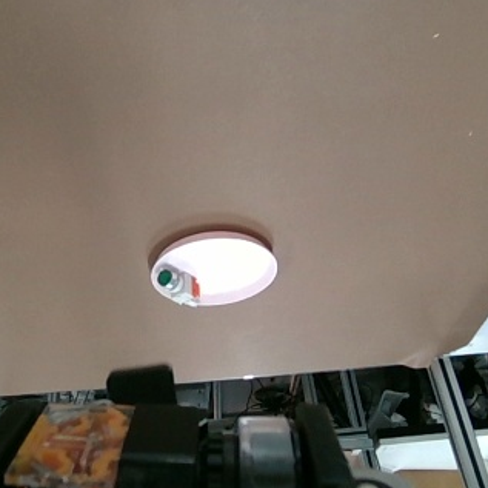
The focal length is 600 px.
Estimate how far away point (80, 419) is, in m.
0.144
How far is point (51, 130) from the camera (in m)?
0.631
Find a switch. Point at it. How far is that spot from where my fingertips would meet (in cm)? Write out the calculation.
Where the fingertips would meet: pixel (164, 449), depth: about 16.4 cm
Switch: pixel (73, 450), depth: about 13.2 cm
Forward = object depth - fingertip depth = 13.2 - 16.4 = -3.2 cm
Right of the fingertips: about -1.8 cm
Down from the fingertips: about -1.2 cm
Distance = sqrt(forward^2 + right^2 + down^2) = sqrt((-3.2)^2 + (-1.8)^2 + (-1.2)^2) = 3.9 cm
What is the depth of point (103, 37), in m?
0.544
